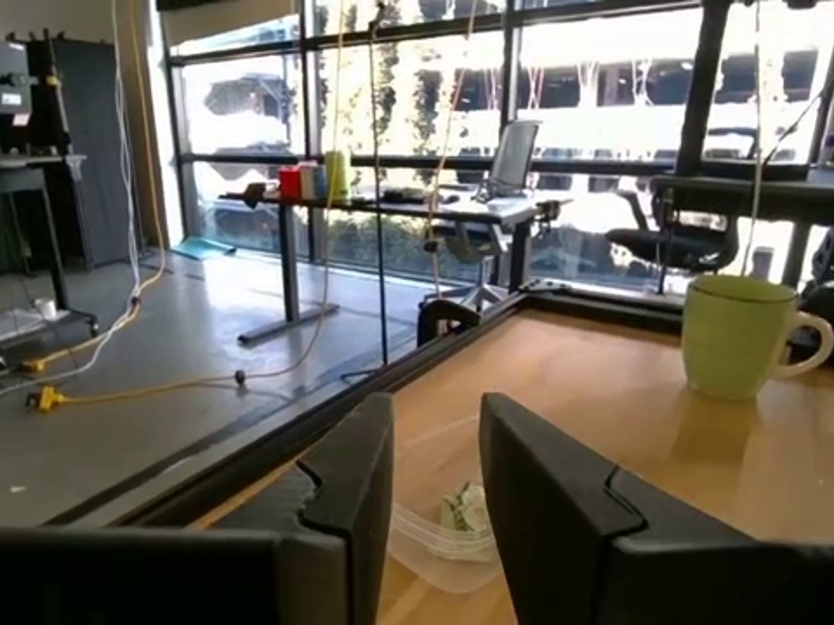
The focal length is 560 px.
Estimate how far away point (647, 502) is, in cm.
6.3
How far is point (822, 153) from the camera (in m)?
1.192
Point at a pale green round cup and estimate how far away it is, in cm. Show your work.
Position in the image: (741, 320)
Edges: (758, 280), (758, 391)
Apparent size = 391 - 280 = 111 px
Physical size ≈ 10.4 cm
Depth = focal length · physical size / apparent size = 560 · 10.4 / 111 = 52.5 cm
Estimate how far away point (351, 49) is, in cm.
365.1
